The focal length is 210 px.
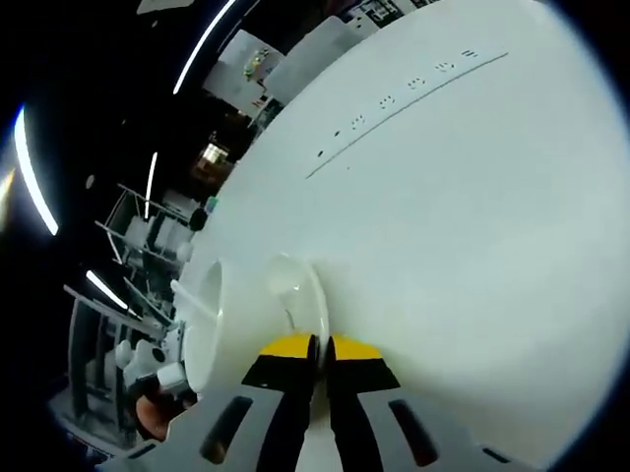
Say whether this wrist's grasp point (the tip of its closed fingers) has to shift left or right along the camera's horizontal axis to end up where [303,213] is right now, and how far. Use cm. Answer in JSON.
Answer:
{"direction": "left", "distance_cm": 2.8}

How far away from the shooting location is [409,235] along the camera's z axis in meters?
0.111

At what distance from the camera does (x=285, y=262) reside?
5.84 inches

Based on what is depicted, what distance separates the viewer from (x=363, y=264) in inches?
5.04

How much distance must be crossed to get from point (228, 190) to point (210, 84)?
16.892 feet

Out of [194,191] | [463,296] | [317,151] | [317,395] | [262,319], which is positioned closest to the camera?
[463,296]

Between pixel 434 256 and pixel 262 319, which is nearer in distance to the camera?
pixel 434 256

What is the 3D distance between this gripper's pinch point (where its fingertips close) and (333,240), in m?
0.062

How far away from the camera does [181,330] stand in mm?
519

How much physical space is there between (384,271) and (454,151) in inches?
3.51

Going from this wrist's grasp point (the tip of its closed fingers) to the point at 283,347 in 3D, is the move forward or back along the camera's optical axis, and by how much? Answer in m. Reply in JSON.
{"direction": "back", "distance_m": 0.035}

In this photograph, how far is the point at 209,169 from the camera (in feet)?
14.760

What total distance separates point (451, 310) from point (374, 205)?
3.48 inches

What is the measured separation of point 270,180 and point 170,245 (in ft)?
7.754

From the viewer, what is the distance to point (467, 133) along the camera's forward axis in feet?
0.326

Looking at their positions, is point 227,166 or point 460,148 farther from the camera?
point 227,166

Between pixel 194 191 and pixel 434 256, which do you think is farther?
pixel 194 191

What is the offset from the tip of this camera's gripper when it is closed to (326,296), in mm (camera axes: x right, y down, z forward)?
(-7, -15, 10)

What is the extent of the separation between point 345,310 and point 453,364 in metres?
0.073

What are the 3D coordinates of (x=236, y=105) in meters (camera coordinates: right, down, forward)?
(-2.111, -3.353, 4.214)

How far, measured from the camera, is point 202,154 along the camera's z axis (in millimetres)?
4290

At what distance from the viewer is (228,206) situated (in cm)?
56.8

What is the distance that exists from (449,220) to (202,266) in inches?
24.93

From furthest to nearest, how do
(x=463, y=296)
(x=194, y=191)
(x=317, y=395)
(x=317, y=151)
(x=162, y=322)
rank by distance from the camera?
(x=194, y=191), (x=162, y=322), (x=317, y=151), (x=317, y=395), (x=463, y=296)

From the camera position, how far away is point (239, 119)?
14.541 feet

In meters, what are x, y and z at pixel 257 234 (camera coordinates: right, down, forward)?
(-0.089, -0.004, 0.288)

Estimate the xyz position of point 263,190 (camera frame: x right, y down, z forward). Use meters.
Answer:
(-0.102, -0.085, 0.359)
